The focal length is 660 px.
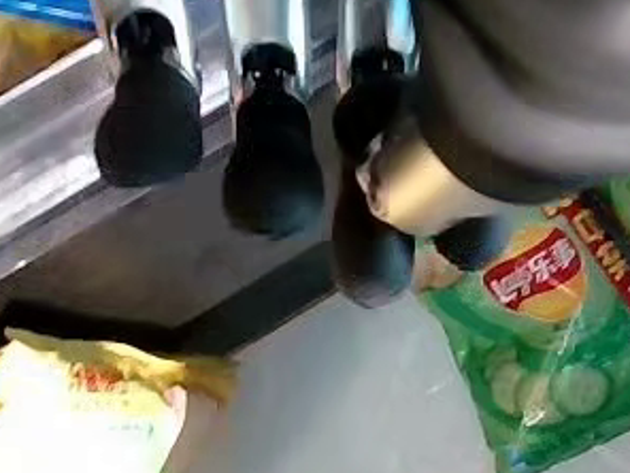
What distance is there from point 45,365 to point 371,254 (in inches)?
8.30

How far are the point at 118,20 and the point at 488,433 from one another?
37.6 centimetres

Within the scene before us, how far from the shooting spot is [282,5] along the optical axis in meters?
0.131

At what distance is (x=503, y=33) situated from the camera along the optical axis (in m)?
0.064

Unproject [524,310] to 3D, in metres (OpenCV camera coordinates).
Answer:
(0.129, 0.046, 0.422)

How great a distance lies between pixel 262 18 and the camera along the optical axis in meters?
0.132

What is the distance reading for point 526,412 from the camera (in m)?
0.420

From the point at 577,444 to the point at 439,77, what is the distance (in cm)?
40.2

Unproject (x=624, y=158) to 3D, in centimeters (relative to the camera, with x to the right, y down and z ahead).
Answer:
(3.3, -0.8, 7.5)

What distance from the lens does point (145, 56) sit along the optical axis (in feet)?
0.417

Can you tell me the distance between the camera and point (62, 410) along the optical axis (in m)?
0.292

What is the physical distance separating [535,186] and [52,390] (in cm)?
26.1

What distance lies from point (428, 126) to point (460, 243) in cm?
5.1

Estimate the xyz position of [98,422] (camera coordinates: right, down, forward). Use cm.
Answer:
(-10.2, 8.8, 30.5)

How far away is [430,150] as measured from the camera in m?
0.090

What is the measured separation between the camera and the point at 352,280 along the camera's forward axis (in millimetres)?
133

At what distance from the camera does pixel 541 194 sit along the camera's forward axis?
3.41 inches
